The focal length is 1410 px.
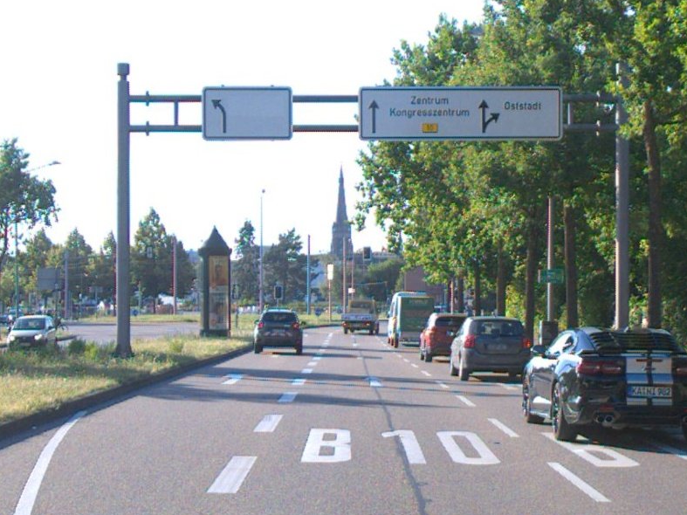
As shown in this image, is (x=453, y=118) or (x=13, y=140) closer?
(x=453, y=118)

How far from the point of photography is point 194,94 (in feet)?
114

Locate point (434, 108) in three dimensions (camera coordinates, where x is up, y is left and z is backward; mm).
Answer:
(3486, -2238, -34763)

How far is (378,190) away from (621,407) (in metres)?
43.2

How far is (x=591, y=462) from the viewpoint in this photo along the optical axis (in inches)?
560

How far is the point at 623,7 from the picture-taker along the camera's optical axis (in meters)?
29.7

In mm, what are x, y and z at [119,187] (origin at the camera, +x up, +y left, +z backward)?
(1628, 5494, -34793)

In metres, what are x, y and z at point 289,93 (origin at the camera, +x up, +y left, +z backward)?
(3.82, 1.33, -34.77)

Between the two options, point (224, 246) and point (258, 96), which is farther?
point (224, 246)

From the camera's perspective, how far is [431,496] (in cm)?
1141

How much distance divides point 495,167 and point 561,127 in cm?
565

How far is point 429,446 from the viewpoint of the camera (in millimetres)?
15619

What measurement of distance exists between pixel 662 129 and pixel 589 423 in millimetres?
17310

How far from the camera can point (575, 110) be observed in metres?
40.3

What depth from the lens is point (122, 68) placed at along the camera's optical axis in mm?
34747

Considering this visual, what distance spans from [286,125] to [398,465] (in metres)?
21.7

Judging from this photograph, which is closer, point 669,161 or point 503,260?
point 669,161

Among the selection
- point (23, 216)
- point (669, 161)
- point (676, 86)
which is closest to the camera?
point (676, 86)

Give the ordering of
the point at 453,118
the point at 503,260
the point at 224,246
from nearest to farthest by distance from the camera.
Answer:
the point at 453,118 → the point at 503,260 → the point at 224,246

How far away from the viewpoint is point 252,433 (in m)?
17.1

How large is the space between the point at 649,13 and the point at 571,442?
11969 millimetres

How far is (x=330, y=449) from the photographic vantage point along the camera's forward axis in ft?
50.2

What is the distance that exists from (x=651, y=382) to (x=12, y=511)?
7.83 m
